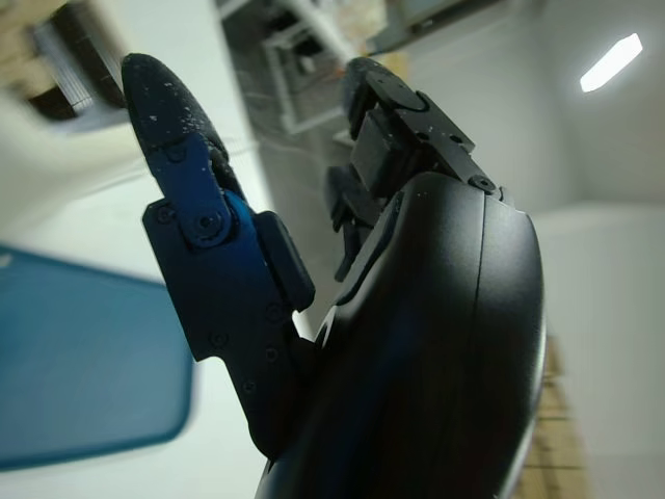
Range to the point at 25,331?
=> 0.248 meters
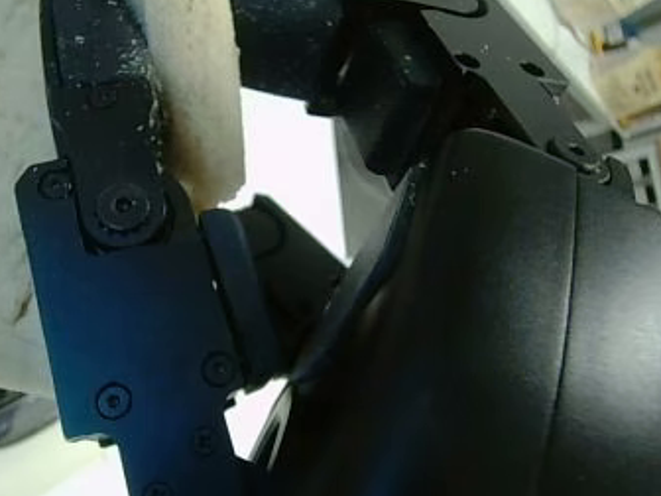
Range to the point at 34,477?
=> 0.163 meters
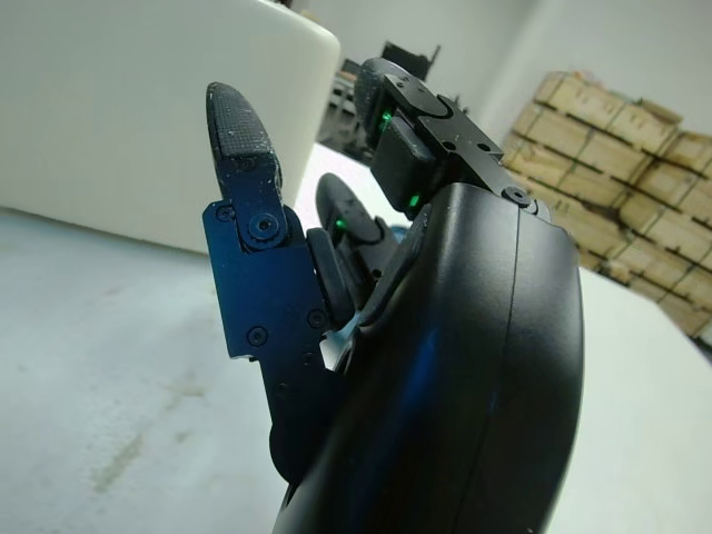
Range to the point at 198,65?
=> 0.169 meters
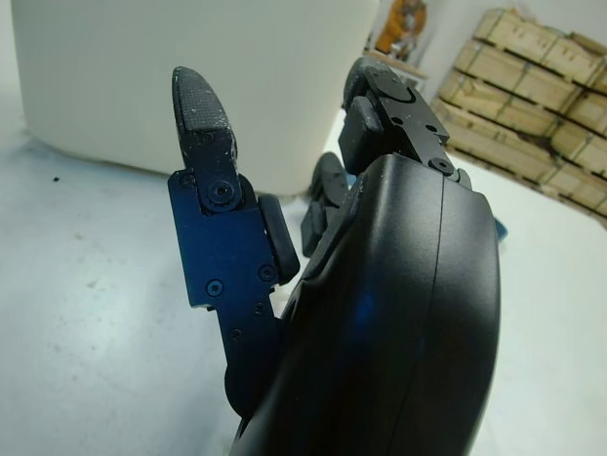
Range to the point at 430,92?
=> 3.295 meters
